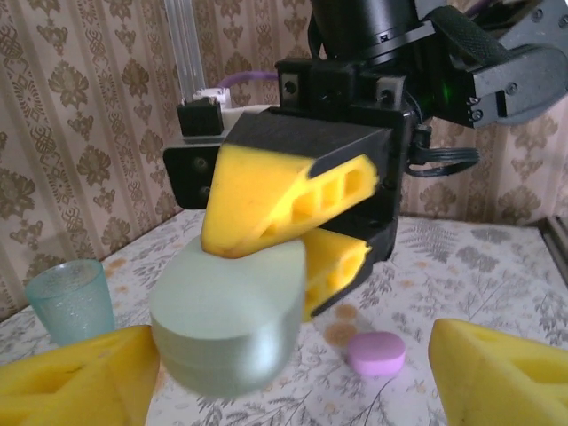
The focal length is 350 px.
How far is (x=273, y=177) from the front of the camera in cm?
10.3

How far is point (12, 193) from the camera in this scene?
1.613 feet

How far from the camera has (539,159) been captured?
0.60 meters

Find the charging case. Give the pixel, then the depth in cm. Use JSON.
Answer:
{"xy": [222, 329], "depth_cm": 7.9}

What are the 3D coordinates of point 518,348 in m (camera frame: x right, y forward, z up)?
(0.048, 0.071, -0.028)

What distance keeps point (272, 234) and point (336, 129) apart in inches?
1.75

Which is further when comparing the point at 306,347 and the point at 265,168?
the point at 306,347

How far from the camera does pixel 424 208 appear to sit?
71.0 cm

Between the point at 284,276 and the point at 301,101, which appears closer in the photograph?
the point at 284,276

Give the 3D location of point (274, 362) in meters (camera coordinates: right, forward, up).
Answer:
(-0.003, 0.086, -0.037)

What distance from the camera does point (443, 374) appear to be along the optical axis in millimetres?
88

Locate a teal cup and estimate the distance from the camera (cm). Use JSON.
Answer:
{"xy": [68, 297], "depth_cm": 35.3}

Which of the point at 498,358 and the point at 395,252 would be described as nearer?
the point at 498,358

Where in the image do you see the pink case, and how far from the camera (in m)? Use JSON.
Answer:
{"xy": [376, 352], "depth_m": 0.341}

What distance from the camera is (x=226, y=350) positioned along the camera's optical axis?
7.8 cm

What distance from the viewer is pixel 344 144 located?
110mm

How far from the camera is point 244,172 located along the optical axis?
107 millimetres

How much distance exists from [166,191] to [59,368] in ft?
2.44

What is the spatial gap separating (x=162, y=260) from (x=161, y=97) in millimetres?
362

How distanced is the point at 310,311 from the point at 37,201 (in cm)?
55.0
